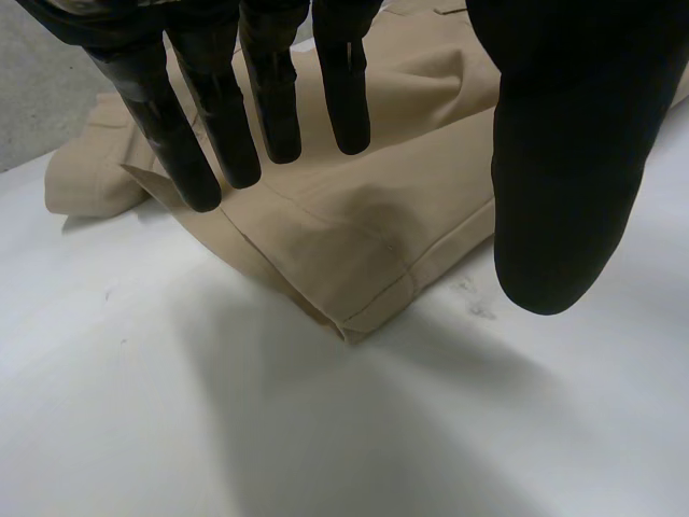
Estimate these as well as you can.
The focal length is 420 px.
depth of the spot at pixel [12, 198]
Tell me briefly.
Looks like 52.8 cm.
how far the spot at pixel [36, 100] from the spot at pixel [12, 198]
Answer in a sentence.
I get 15.5 cm.
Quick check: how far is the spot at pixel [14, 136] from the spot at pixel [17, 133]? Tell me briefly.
roughly 0.6 cm
